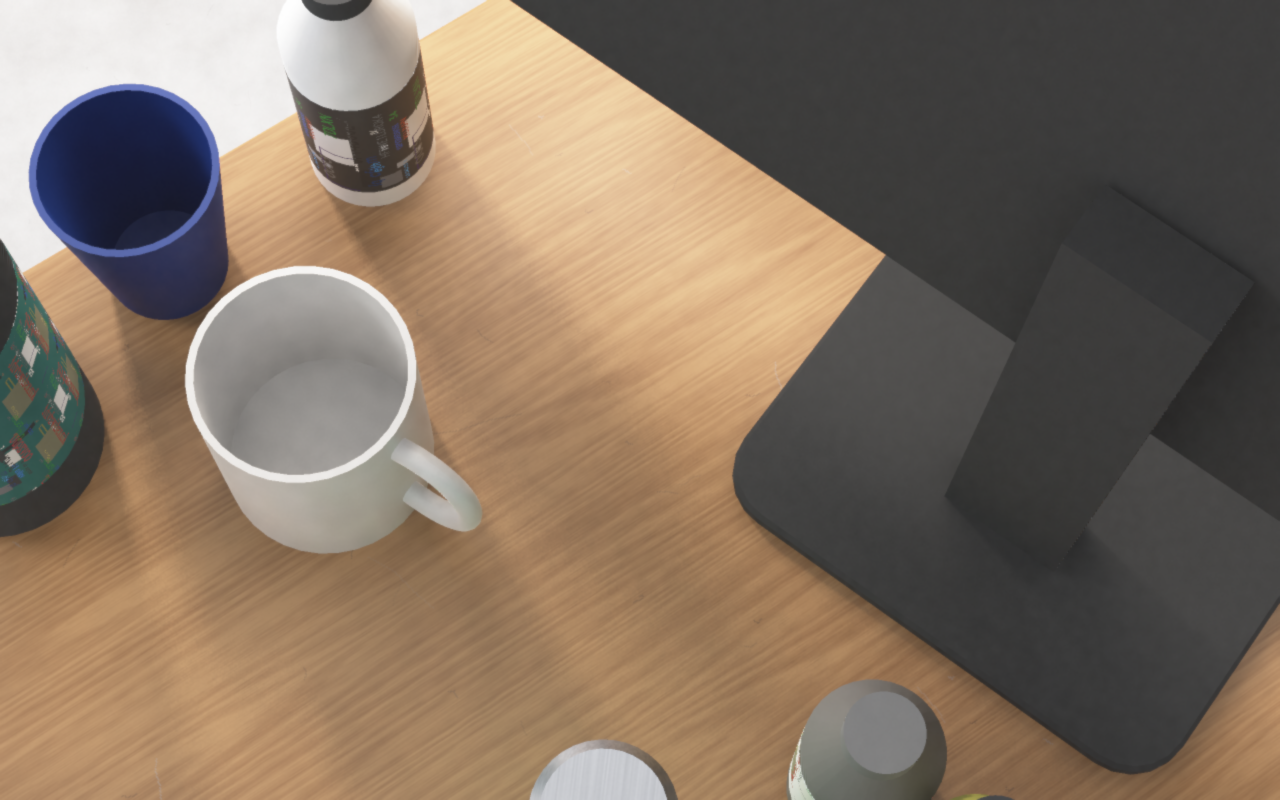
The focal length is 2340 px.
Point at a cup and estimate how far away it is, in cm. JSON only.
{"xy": [136, 196], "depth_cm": 101.0}
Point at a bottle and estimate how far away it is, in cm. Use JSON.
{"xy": [869, 746], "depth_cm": 83.9}
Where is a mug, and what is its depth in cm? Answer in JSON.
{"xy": [317, 410], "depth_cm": 99.6}
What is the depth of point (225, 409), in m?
0.968
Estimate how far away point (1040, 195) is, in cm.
77.0
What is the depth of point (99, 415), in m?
0.989
